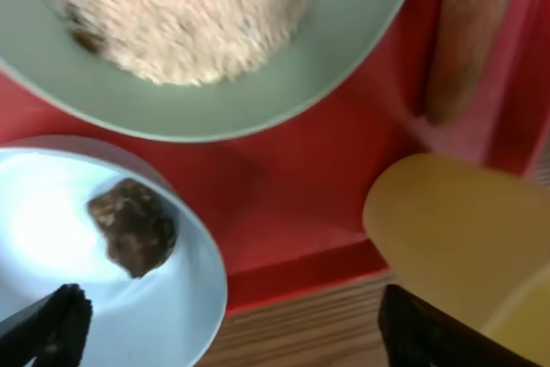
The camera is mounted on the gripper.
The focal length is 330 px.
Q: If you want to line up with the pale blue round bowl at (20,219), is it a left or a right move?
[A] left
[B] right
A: A
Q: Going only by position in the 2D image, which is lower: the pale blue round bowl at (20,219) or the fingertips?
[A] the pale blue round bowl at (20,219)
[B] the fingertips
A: B
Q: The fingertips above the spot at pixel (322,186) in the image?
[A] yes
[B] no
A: B
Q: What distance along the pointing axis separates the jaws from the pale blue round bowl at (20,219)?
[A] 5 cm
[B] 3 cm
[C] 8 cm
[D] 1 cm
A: A
